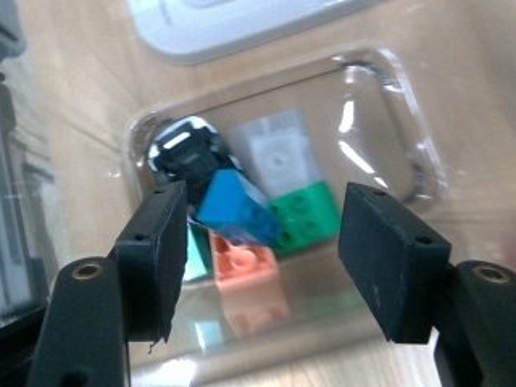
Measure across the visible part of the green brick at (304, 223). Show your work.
Real span ≈ 3.1 cm
Opposite edges: (292, 193), (312, 242)
Span in the image = √((312 − 292)² + (242 − 193)²) = 53 px
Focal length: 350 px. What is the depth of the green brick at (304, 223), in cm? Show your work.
Distance from the camera = focal length × real span ÷ span in the image = 350 × 3.1 ÷ 53 = 20.5 cm
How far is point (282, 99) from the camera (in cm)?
24.1
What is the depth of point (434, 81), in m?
0.234
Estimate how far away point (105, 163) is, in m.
0.247
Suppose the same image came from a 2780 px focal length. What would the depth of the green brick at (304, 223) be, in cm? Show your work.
Distance from the camera = focal length × real span ÷ span in the image = 2780 × 3.1 ÷ 53 = 162.6 cm
